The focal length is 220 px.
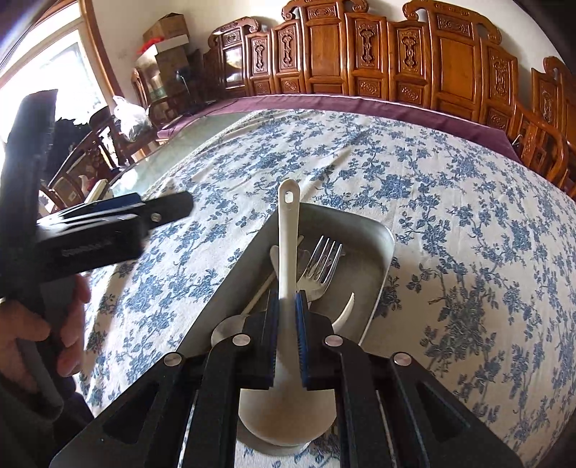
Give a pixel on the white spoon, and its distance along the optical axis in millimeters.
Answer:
(288, 259), 134 millimeters

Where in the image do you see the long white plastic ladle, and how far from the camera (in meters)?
[288,230], 0.141 meters

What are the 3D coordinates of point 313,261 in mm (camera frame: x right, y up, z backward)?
(25, -17, -204)

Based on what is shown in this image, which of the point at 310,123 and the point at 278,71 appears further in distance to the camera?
the point at 278,71

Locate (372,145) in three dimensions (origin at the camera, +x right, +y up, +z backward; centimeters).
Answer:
(16.6, 18.9, -37.7)

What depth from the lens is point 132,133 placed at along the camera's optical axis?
4.056 feet

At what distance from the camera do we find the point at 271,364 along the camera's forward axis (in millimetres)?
71

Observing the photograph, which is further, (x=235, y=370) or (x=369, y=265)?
(x=369, y=265)

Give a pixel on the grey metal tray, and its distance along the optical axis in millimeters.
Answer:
[374, 288], 205 millimeters

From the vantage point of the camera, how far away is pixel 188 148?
54.8cm

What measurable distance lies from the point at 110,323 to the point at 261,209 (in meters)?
0.289

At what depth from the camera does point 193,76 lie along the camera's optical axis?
1.231 meters

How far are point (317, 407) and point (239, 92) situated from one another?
1737 millimetres

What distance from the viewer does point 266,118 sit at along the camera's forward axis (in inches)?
21.89

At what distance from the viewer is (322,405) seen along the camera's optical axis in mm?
93

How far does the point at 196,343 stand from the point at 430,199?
33.4cm

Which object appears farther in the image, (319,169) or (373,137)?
(373,137)

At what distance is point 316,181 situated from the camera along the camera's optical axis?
0.329 meters

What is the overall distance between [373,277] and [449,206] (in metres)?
0.172

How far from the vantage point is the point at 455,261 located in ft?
0.662
